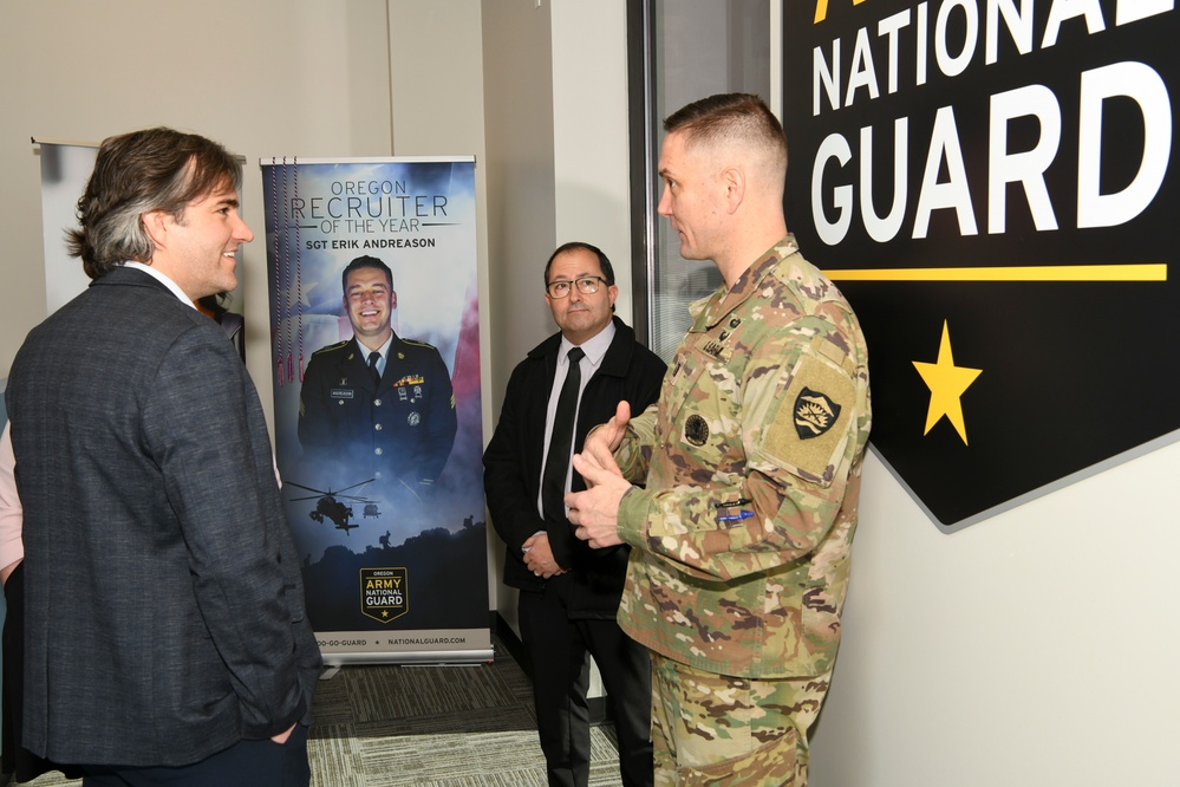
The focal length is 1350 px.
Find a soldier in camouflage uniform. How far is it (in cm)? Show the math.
Pixel: (736, 468)
Endpoints: (731, 780), (745, 99)
Size in the image = √((745 - 731)² + (780 - 99)²) = 681 px
Actual size ≈ 120.2 cm
Depth = focal length · actual size / size in the image = 1350 · 120.2 / 681 = 238.3 cm
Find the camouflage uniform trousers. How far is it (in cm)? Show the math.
Pixel: (730, 726)
Endpoints: (652, 721), (806, 730)
Size in the image = √((806 - 652)² + (730 - 721)²) = 154 px
Actual size ≈ 27.4 cm
Depth = focal length · actual size / size in the image = 1350 · 27.4 / 154 = 240.2 cm
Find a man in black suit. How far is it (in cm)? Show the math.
Pixel: (545, 531)
Endpoints: (564, 247), (578, 781)
Size in the image = √((578 - 564)² + (781 - 247)²) = 534 px
Actual size ≈ 129.7 cm
Depth = focal length · actual size / size in the image = 1350 · 129.7 / 534 = 327.9 cm
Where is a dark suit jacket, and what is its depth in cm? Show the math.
Pixel: (528, 454)
Endpoints: (540, 589), (615, 317)
Size in the image = √((615 - 540)² + (589 - 317)²) = 282 px
Actual size ≈ 68.9 cm
Depth = focal length · actual size / size in the image = 1350 · 68.9 / 282 = 329.8 cm
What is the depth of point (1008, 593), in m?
2.18
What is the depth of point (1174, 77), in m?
1.88
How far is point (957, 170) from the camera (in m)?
2.23
